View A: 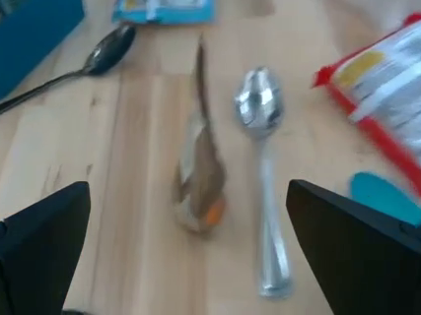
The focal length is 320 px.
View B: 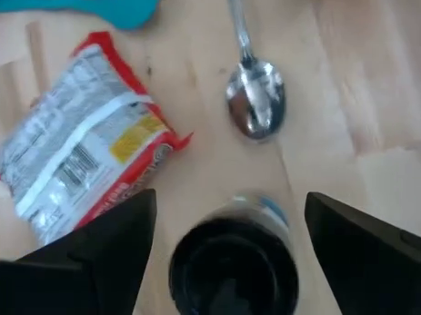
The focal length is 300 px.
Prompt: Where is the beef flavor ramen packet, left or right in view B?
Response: Left.

